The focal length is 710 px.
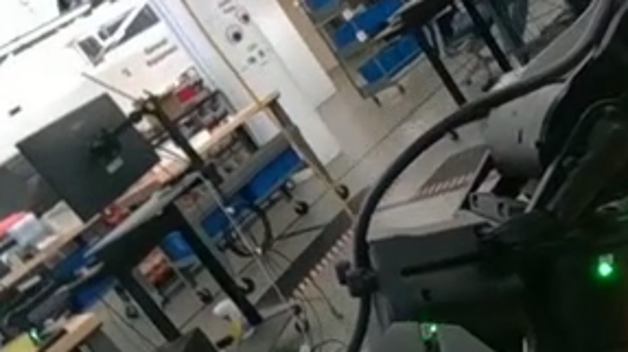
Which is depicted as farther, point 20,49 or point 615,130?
point 20,49

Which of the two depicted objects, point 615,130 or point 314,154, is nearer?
point 615,130

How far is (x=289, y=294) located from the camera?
405.4cm

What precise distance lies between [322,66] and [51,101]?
204.7 centimetres

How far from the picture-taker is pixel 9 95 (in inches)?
190.17

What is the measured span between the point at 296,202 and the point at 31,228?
1852 millimetres

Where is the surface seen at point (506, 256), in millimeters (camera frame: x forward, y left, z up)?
(315, -88, -37)

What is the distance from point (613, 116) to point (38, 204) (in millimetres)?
4954

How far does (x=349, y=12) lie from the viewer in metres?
5.701

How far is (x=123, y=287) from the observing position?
3186mm

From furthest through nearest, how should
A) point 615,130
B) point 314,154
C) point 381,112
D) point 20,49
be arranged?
point 381,112
point 314,154
point 20,49
point 615,130

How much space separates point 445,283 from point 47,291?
303.4cm

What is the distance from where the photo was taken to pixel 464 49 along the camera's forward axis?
5.291 meters

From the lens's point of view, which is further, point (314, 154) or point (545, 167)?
point (314, 154)

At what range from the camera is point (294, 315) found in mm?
3534

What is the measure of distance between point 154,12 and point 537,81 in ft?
17.328

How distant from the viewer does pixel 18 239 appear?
473.4 centimetres

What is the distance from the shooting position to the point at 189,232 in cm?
350.6

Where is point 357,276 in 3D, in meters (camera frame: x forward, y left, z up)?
(0.327, -0.021, -0.047)

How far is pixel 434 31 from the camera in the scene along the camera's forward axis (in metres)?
4.830

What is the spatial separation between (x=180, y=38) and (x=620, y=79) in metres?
5.273

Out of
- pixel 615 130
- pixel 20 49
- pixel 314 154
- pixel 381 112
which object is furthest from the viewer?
pixel 381 112

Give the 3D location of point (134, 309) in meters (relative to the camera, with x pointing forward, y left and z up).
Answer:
(3.394, 0.846, -0.639)
